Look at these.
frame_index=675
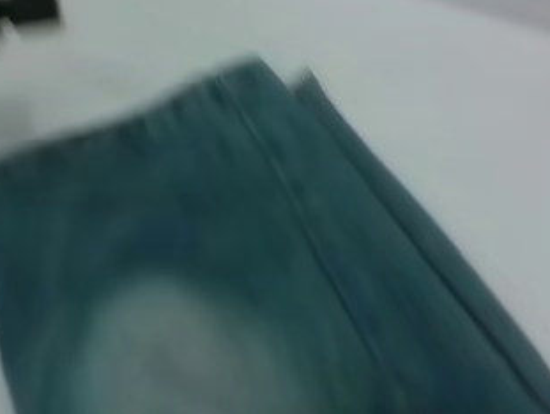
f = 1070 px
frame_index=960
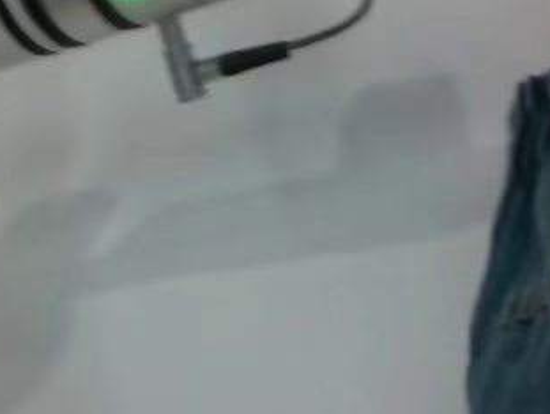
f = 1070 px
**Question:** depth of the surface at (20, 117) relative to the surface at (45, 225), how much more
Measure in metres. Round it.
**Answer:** about 0.09 m

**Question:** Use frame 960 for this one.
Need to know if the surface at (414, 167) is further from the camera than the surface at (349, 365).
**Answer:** yes

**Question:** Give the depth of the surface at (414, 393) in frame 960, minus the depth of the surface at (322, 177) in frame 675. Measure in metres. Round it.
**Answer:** -0.18 m

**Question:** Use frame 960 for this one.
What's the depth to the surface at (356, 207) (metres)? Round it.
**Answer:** about 0.43 m

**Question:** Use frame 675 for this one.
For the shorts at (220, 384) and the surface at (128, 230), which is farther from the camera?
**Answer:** the surface at (128, 230)

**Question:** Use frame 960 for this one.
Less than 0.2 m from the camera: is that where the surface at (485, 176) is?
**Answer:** no

